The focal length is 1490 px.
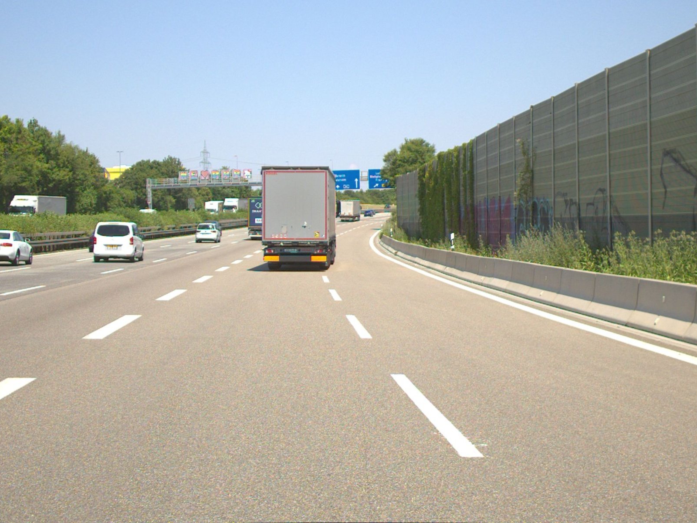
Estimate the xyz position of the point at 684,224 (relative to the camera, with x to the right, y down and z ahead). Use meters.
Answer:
(6.89, -0.76, 30.56)

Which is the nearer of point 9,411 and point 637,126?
point 9,411

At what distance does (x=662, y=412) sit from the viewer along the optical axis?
13.1 m

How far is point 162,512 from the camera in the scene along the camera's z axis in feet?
26.9

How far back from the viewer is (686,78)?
98.6 feet

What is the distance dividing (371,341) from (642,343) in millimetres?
3888

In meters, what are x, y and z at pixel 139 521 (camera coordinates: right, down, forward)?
(-1.11, 1.36, 7.89)

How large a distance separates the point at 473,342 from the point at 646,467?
11.1 metres

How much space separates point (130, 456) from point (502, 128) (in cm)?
4984

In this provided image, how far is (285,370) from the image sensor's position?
55.1ft

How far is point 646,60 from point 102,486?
87.0 ft

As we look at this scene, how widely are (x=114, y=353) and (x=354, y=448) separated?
8341 mm

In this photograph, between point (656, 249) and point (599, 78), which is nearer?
point (656, 249)

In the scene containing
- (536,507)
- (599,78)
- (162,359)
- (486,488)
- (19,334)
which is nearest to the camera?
(536,507)

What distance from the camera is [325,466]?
9835 millimetres

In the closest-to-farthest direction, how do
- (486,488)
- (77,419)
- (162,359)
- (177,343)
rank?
(486,488), (77,419), (162,359), (177,343)

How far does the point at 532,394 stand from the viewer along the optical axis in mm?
14352

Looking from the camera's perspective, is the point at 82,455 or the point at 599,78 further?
the point at 599,78

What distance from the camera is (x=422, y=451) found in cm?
1062

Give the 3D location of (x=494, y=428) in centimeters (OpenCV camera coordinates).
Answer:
(116, 132, 1190)

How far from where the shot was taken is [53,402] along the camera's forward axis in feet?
43.9

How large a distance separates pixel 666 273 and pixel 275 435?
16.1m

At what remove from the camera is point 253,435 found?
11382mm
